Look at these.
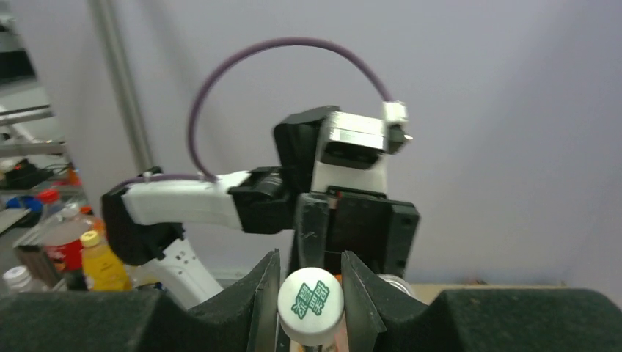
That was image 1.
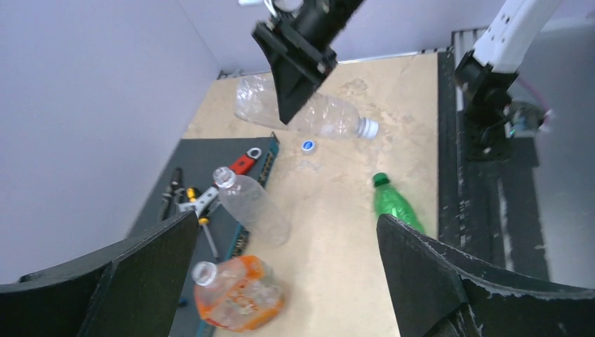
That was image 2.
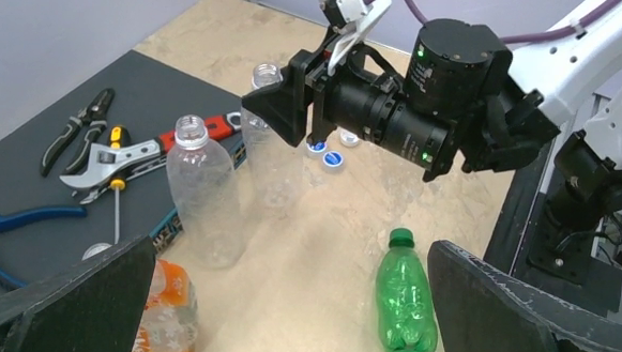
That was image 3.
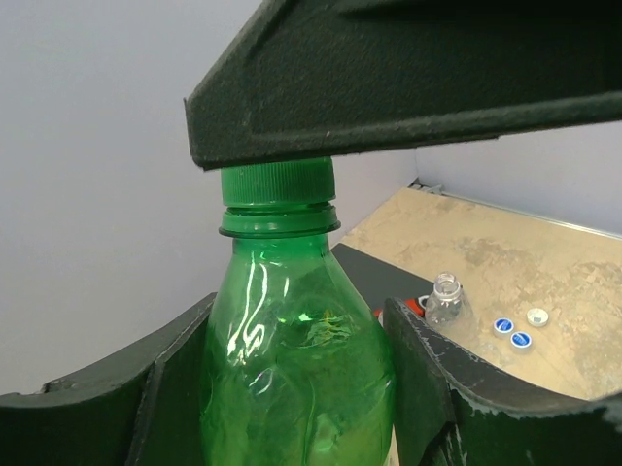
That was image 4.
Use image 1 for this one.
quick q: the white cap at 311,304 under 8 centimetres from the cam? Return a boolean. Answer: False
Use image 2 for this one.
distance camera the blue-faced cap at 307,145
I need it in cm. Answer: 71.7
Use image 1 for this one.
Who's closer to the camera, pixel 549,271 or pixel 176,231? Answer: pixel 176,231
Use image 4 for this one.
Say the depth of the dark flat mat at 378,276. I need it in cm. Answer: 77.9
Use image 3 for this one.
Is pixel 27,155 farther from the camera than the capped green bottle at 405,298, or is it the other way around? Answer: pixel 27,155
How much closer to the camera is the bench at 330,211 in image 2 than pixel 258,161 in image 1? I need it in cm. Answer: 12.0
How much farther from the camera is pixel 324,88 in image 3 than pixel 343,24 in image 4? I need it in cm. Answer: 30.9
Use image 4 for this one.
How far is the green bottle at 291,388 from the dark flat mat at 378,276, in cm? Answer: 69.7
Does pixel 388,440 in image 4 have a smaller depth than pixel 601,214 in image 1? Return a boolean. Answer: True
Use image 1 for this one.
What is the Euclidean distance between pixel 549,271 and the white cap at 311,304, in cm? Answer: 95.0
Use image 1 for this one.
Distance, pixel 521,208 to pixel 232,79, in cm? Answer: 71.3
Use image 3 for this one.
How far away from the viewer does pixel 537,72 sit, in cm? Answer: 37.7
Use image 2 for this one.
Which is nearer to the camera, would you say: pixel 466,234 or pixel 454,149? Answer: pixel 466,234
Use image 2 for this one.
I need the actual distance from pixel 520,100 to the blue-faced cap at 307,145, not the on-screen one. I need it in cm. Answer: 44.8
